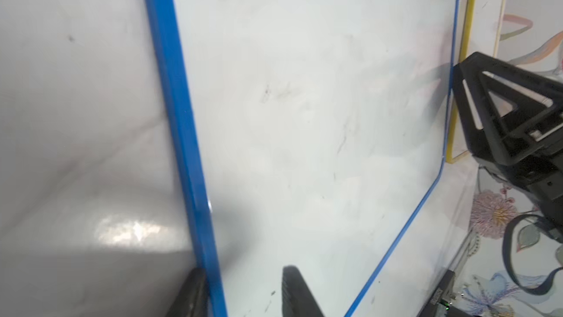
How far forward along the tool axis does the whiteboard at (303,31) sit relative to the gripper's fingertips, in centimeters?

5 centimeters forward.

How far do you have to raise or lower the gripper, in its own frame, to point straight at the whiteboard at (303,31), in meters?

Move 0.07 meters up.

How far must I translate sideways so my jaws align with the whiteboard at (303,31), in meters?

It comes to 0.02 meters to the right.

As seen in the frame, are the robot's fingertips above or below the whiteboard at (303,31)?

In the frame, the robot's fingertips are below the whiteboard at (303,31).

